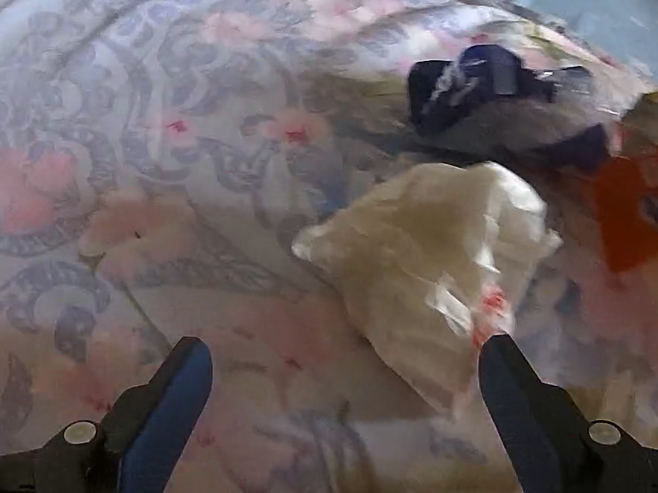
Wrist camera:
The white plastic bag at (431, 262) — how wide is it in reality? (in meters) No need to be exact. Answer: approximately 0.06 meters
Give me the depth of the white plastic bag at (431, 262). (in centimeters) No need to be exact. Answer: approximately 12 centimeters
